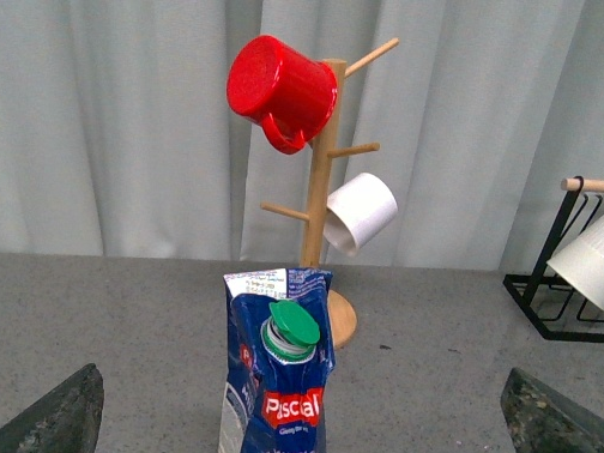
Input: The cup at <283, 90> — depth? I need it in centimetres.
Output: ~38.1 cm
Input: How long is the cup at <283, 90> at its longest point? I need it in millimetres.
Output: ~95 mm
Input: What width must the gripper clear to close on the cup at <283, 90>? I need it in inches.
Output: ~2.6 in
